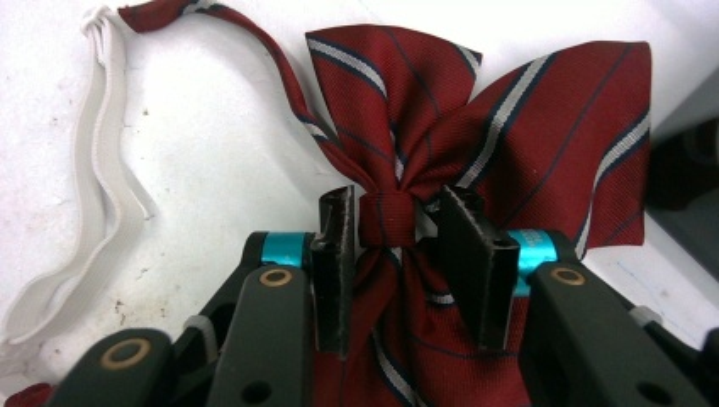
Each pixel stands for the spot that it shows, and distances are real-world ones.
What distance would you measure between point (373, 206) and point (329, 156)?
19 millimetres

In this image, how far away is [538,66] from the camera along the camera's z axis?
0.108m

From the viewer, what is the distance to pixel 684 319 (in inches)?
4.46

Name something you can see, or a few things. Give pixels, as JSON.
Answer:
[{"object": "striped tie", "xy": [475, 128]}]

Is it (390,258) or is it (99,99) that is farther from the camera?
(99,99)

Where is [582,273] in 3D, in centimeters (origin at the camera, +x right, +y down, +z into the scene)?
(4.0, 1.3, 6.6)

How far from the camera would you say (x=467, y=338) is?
102 mm

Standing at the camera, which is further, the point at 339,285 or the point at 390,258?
the point at 390,258

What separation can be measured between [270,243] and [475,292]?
44 mm

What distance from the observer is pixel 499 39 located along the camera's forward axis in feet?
0.416

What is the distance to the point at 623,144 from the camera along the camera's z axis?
10.7 centimetres

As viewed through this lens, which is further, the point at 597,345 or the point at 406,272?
the point at 406,272

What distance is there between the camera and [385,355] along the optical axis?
10.3 centimetres

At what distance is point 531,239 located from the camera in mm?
73

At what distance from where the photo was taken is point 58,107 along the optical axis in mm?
124

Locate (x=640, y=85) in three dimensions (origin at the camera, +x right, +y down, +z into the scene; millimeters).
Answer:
(83, -35, 109)

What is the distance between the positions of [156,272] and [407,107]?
0.308ft

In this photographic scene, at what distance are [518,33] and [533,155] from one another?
0.179 feet
